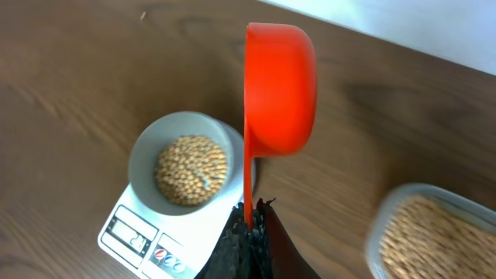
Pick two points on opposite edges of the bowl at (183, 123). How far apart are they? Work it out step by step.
True span ≈ 12.1 cm
Opposite edges: (134, 192), (227, 134)
Span in the image = sqrt((227 - 134)^2 + (192 - 134)^2) = 110 px
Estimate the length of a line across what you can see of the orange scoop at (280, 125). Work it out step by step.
True span ≈ 2.9 cm
Opposite edges: (244, 125), (312, 126)
Span in the image = sqrt((312 - 244)^2 + (126 - 125)^2) = 68 px
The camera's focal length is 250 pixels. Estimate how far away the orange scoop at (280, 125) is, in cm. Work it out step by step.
Depth = focal length * true span / span in the image = 250 * 2.9 / 68 = 10.7 cm
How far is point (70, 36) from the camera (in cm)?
47.4
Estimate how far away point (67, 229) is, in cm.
35.7
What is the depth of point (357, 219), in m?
0.316
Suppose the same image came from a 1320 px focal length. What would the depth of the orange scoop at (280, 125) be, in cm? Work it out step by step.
Depth = focal length * true span / span in the image = 1320 * 2.9 / 68 = 56.3 cm
